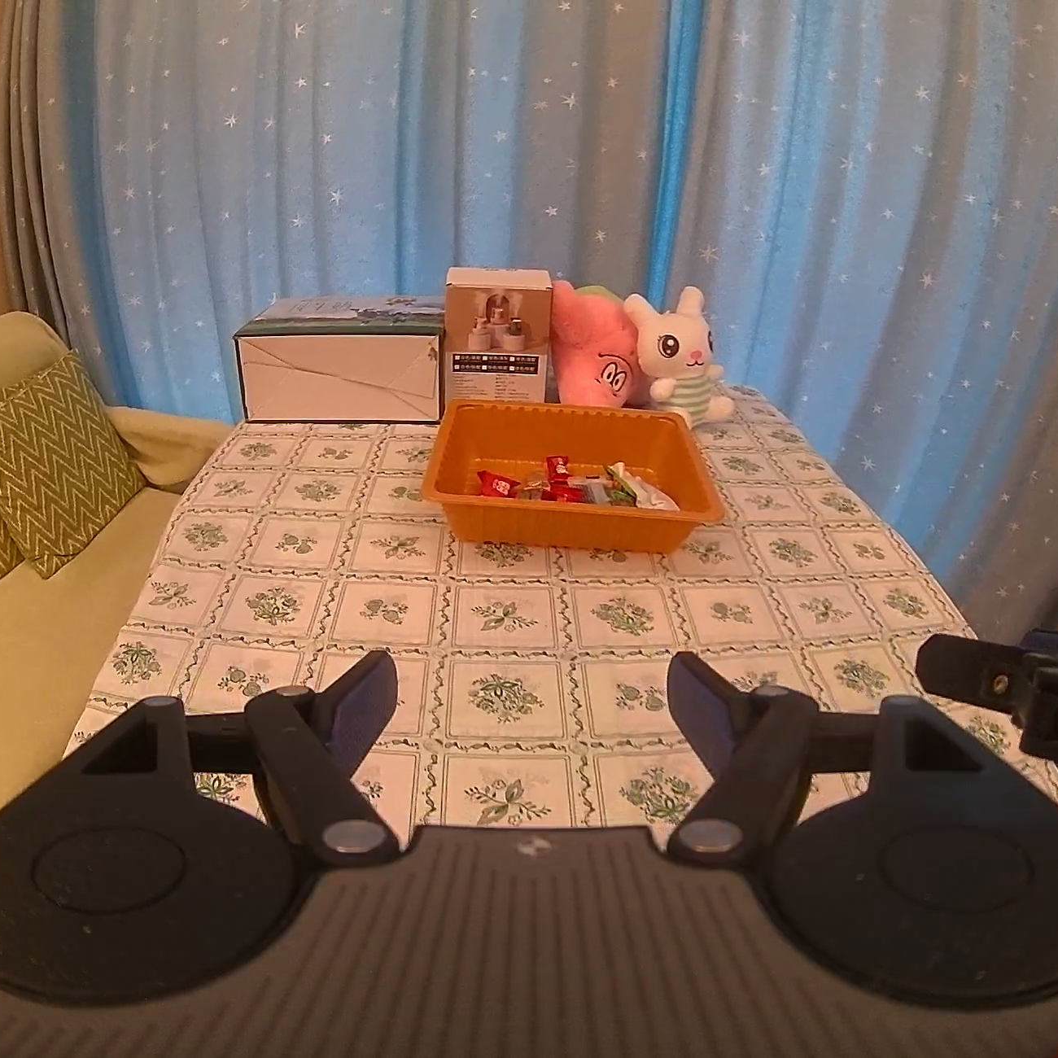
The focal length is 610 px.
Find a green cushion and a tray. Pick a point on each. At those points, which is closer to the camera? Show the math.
Green cushion: at (44, 449), depth ≈ 94.2 cm
Tray: at (483, 435), depth ≈ 70.3 cm
Depths: 70.3 < 94.2
Closer to the camera: tray
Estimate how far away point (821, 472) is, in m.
0.745
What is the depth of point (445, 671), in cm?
45.4
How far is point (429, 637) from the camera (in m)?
0.483
